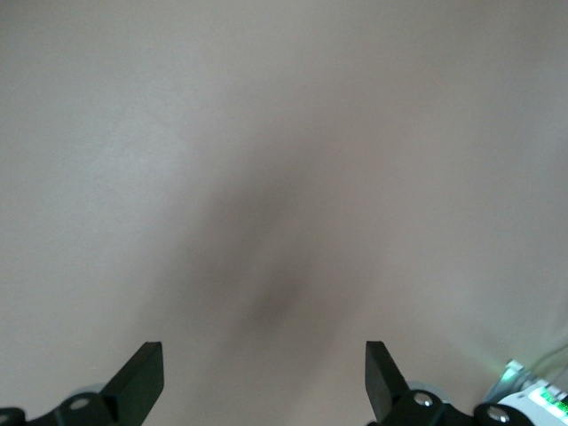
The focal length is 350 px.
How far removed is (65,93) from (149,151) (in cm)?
9.5

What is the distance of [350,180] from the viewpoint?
1.464 ft

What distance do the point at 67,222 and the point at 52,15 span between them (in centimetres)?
20.3

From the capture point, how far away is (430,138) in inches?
18.60

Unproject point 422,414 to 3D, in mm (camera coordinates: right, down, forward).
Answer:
(38, 56, 97)

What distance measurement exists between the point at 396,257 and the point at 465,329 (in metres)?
0.185

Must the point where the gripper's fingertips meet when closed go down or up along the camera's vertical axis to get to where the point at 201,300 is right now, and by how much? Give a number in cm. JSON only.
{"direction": "down", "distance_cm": 3.8}

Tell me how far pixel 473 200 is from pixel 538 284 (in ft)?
0.694

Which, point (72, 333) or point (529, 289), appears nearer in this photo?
point (72, 333)

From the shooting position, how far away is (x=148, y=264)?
389 mm

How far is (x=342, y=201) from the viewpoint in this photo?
1.467 ft

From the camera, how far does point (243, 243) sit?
0.418 metres

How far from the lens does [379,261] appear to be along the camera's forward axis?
476 mm

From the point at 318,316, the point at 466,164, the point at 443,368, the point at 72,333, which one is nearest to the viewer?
the point at 72,333

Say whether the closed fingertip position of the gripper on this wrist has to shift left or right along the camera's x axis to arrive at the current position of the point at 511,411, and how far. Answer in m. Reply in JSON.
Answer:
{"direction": "right", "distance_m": 0.073}

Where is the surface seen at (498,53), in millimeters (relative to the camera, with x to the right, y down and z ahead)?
(301, -232, 485)

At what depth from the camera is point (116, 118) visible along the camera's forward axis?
0.359 m

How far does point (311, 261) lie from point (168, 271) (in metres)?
0.176

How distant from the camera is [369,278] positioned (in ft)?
1.560

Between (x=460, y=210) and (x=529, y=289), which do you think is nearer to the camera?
(x=460, y=210)

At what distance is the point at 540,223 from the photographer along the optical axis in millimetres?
553

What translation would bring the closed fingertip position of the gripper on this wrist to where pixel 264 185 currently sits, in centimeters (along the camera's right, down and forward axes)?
(-1.6, -10.1, 25.1)

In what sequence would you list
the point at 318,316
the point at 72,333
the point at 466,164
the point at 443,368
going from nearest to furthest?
the point at 72,333
the point at 318,316
the point at 466,164
the point at 443,368

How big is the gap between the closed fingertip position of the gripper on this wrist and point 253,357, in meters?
0.304

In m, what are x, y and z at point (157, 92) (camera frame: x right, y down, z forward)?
(-0.139, -0.133, 0.367)

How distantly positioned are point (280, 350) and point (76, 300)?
0.817 feet

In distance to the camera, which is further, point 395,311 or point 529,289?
point 529,289
